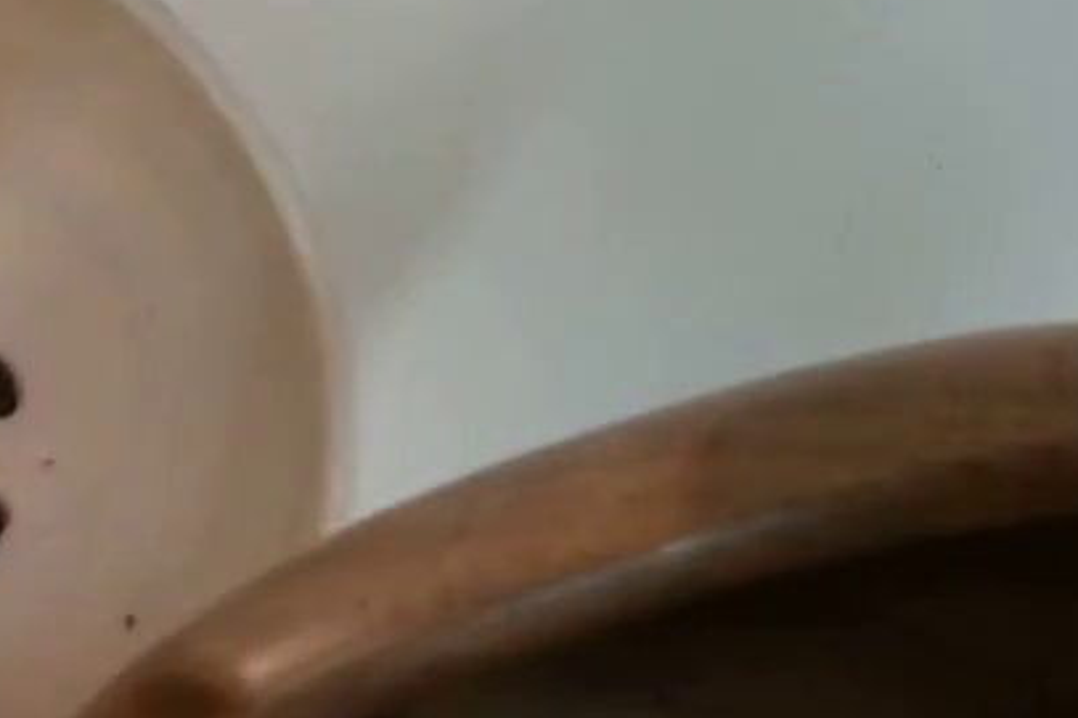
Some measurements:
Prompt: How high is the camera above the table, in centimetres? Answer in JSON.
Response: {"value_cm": 38.1}

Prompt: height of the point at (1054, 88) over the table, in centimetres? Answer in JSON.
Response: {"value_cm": 0.0}

